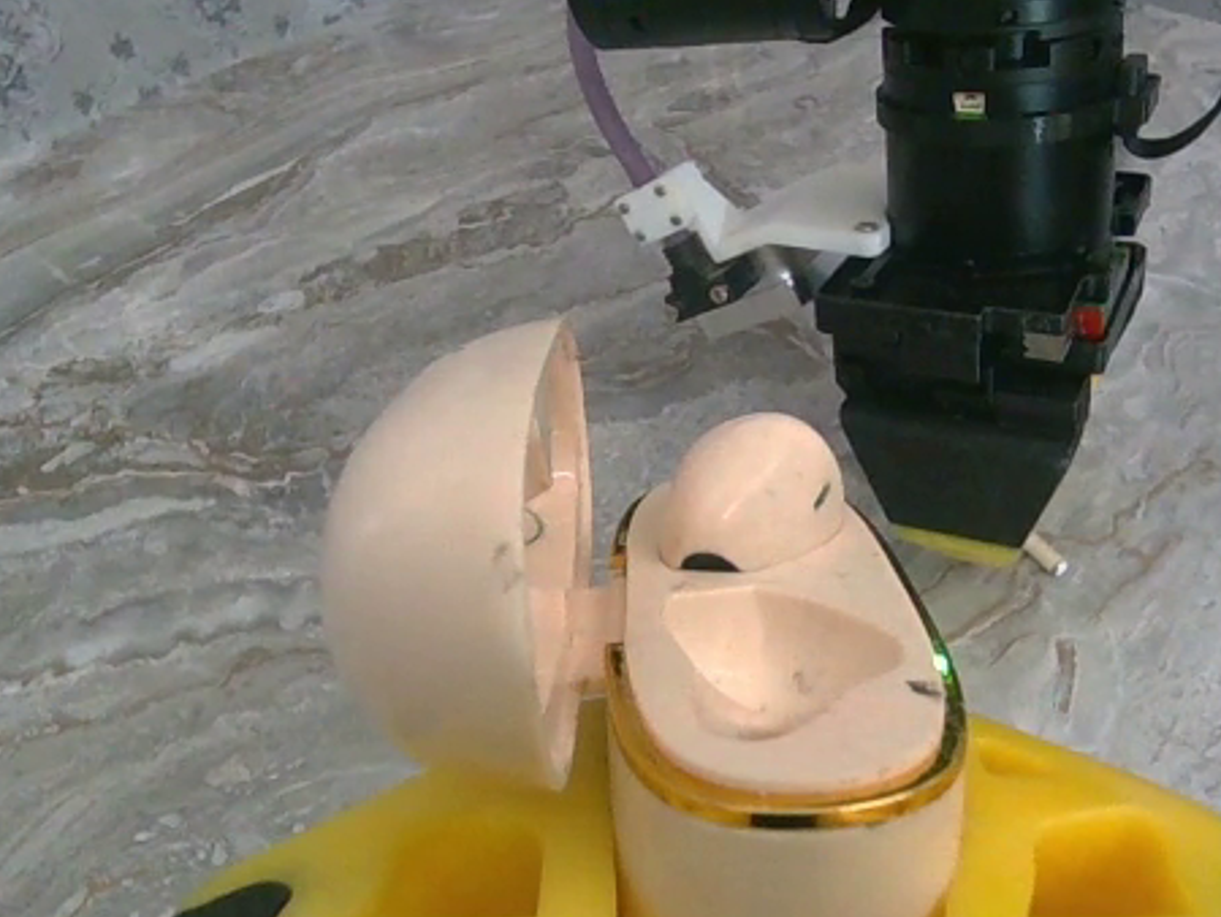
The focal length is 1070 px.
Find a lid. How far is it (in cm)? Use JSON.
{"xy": [465, 619], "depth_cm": 5.8}
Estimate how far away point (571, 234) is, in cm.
44.8
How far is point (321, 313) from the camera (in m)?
0.405
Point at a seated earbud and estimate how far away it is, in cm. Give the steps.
Position in the image: (755, 497)
Endpoints: (668, 493), (842, 493)
Size in pixels = 842 - 668 = 174 px
Physical size ≈ 1.2 cm
Distance = focal length * physical size / size in pixels = 1070 * 1.2 / 174 = 7.4 cm
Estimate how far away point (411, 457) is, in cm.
6.2
